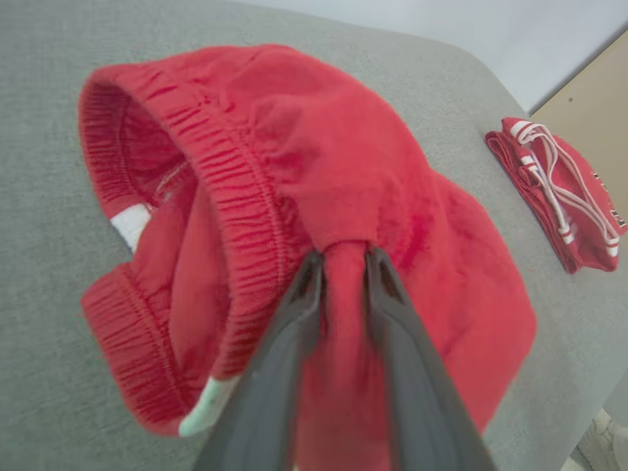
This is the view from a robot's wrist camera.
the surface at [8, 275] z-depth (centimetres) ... 12.7
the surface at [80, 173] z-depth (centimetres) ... 15.9
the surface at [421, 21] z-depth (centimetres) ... 58.4
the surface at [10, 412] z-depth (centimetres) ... 10.9
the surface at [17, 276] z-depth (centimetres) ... 12.8
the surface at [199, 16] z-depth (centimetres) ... 27.3
